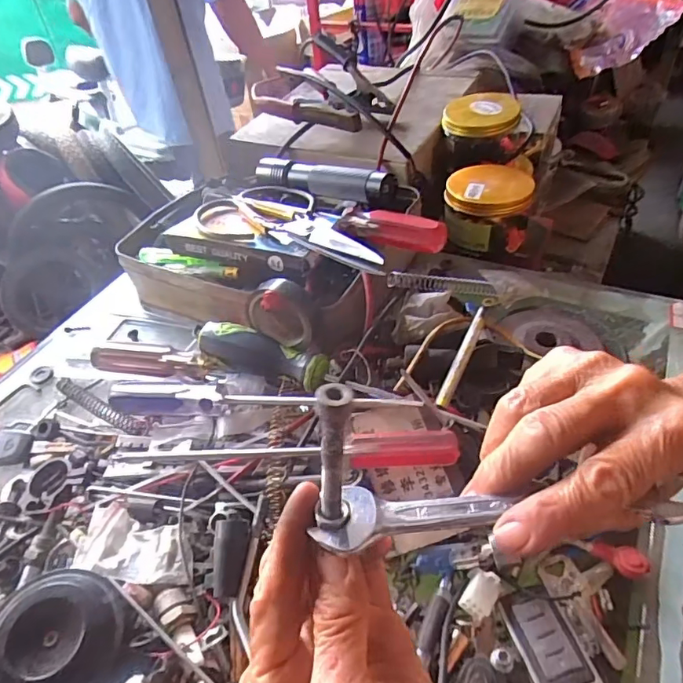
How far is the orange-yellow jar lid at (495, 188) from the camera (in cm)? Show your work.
Opposite edges: (444, 188), (534, 195)
Actual size ≈ 8.9 cm
Apparent size = sqrt((534 - 444)^2 + (195 - 188)^2) = 90 px
Focal length ≈ 500 px
Depth = focal length * actual size / apparent size = 500 * 8.9 / 90 = 49.4 cm
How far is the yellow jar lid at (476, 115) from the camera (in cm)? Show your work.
Opposite edges: (441, 118), (521, 114)
Actual size ≈ 8.9 cm
Apparent size = sqrt((521 - 441)^2 + (118 - 114)^2) = 80 px
Depth = focal length * actual size / apparent size = 500 * 8.9 / 80 = 55.6 cm
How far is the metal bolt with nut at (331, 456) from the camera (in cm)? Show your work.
Opposite edges: (334, 382), (334, 528)
Actual size ≈ 5.3 cm
Apparent size = 528 - 382 = 146 px
Depth = focal length * actual size / apparent size = 500 * 5.3 / 146 = 18.2 cm
